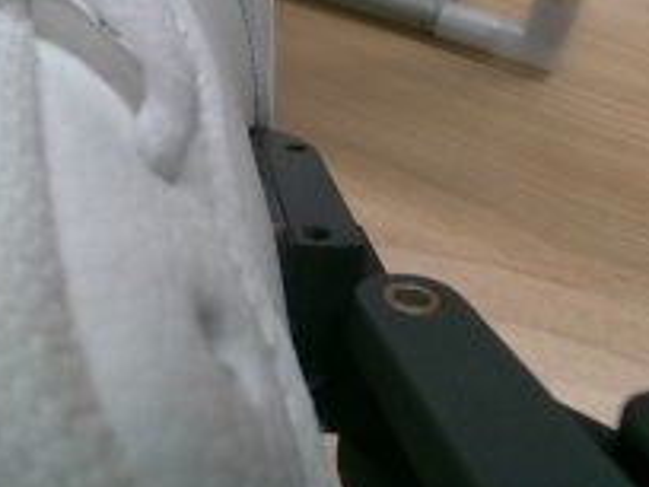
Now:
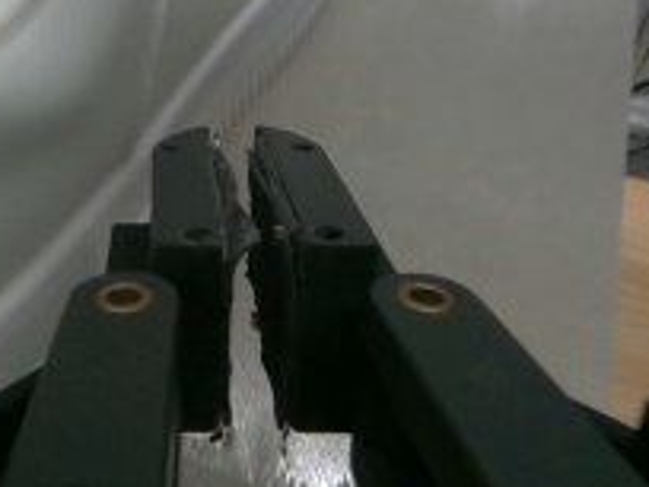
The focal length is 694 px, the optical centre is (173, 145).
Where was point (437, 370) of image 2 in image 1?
on the gripper
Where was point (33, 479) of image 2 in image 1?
on the gripper
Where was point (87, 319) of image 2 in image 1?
on the gripper
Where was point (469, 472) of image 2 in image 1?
on the gripper
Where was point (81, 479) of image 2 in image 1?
on the gripper
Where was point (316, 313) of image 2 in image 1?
on the gripper
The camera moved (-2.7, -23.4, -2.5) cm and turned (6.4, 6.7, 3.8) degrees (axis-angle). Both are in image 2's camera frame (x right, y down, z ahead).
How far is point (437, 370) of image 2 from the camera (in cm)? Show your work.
Match in image 1: it moves with the camera, so can't triangulate
Depth: about 6.0 cm
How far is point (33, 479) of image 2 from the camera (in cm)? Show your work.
Match in image 1: it moves with the camera, so can't triangulate
Depth: about 4.9 cm
